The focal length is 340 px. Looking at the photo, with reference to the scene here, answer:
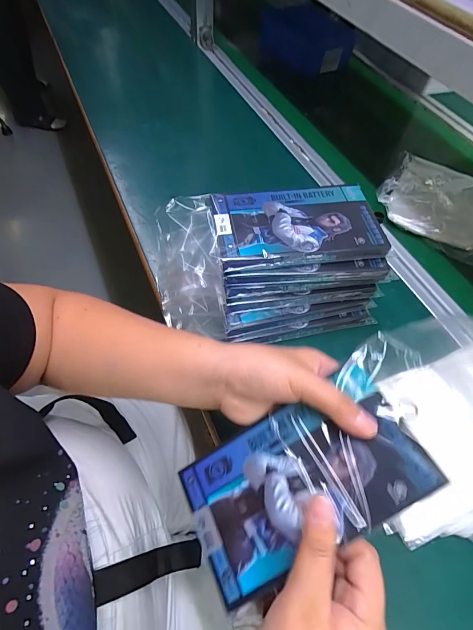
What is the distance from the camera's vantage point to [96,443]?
1.185ft

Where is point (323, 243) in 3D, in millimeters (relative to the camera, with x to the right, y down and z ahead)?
(83, -68, 324)

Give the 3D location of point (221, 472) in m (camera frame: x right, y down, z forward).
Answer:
(-0.011, 0.119, 0.256)

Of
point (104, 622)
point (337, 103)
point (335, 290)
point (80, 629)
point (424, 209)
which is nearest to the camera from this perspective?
point (80, 629)

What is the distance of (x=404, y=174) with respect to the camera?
0.494m

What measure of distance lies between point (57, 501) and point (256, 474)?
0.419 feet

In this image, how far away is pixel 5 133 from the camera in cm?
180.1

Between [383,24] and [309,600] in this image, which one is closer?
[309,600]

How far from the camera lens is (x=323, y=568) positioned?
0.197 meters

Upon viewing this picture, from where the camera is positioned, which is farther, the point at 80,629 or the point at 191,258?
the point at 191,258

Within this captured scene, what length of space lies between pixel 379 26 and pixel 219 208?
26.9cm

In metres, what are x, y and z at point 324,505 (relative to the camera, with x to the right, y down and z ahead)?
(0.054, 0.118, 0.209)

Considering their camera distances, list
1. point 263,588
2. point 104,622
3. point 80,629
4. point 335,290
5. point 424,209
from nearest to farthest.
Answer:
point 80,629 < point 263,588 < point 104,622 < point 335,290 < point 424,209

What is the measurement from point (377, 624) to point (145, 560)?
0.203 meters

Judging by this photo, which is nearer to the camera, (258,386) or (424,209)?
(258,386)

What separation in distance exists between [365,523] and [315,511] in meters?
0.033

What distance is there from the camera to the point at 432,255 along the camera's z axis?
481 mm

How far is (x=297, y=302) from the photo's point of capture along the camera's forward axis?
0.360 m

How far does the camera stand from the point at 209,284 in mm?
339

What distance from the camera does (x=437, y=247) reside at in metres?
0.472

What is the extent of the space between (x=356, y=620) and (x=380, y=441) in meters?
0.098

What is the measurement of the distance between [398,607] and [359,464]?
13.6cm

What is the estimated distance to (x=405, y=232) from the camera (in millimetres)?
486
